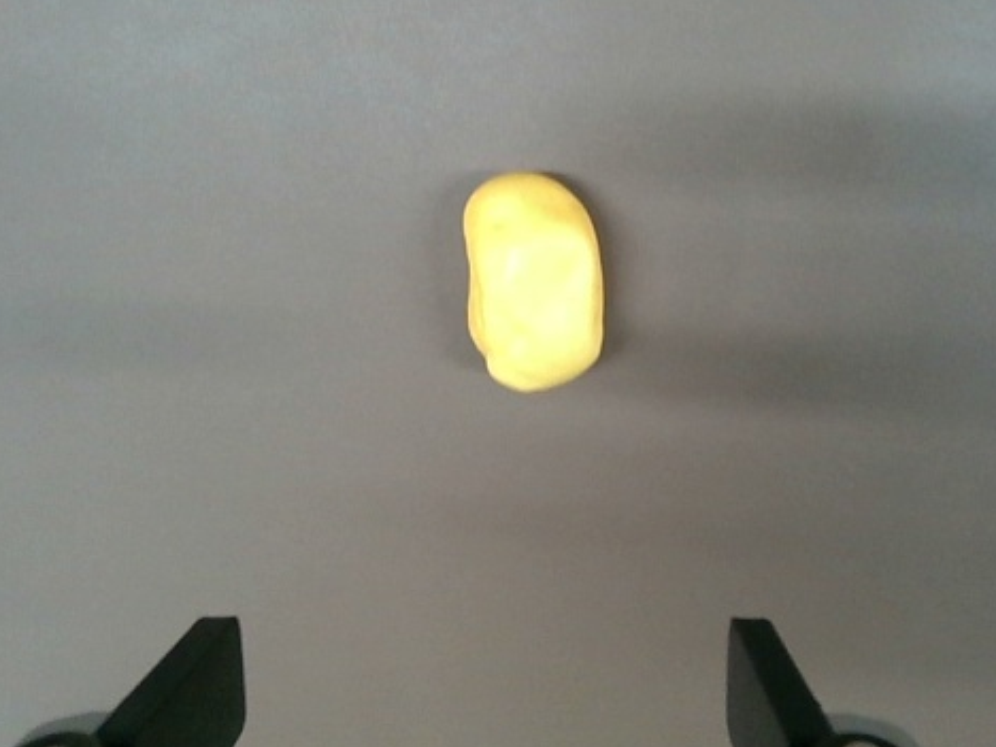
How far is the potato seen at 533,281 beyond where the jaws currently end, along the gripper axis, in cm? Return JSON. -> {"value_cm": 16.4}
